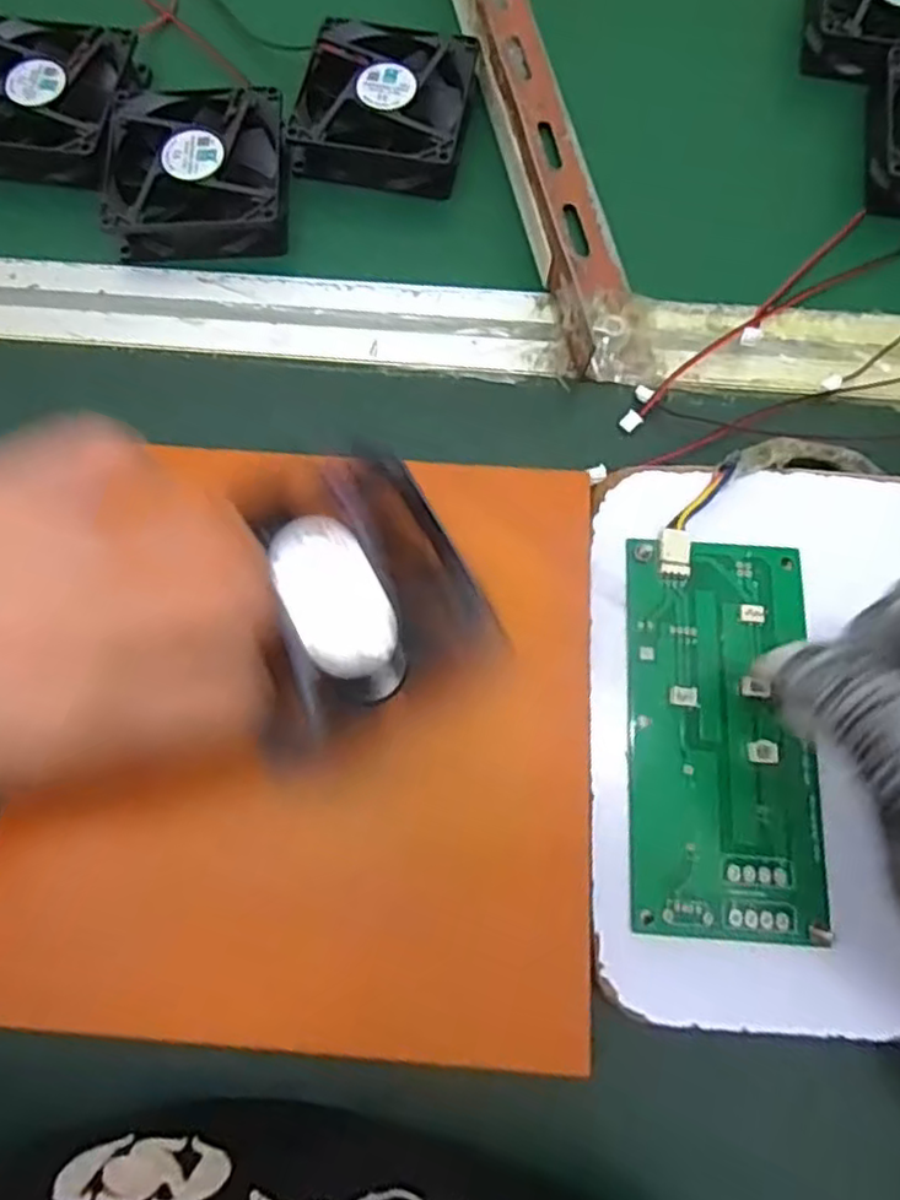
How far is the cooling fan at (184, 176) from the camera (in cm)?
37.8
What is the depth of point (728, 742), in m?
0.277
